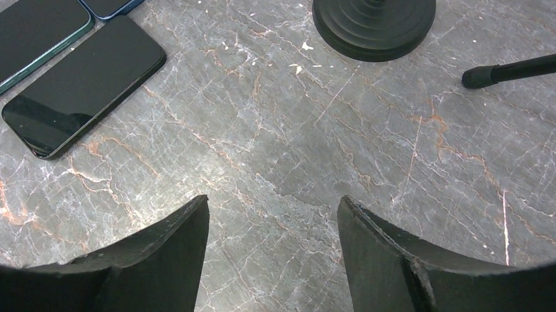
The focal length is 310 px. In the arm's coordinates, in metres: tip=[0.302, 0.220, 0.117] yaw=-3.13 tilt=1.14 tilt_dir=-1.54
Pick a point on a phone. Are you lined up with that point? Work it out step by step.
Phone: pixel (52, 113)
Where the gripper would land, going straight down: (277, 219)
Offset right in the picture ≈ -0.204 m
Offset up in the picture ≈ 0.092 m
Picture right, in the arm's axes = (cos(yaw), sin(yaw)) = (cos(-3.13), sin(-3.13)) = (-1.000, -0.012)
Picture up, in the arm's axes = (-sin(yaw), cos(yaw)) = (0.012, -1.000)
Move = offset right * picture right + offset up * picture up = -0.204 * (-1.000, -0.012) + 0.092 * (0.012, -1.000) = (0.205, -0.090) m
New position = tip + move = (0.302, 0.220) + (0.205, -0.090) = (0.507, 0.130) m
Distance to move = sqrt(0.205^2 + (-0.090)^2) = 0.224 m
Lined up (within 0.02 m)? 0.224 >= 0.02, so no
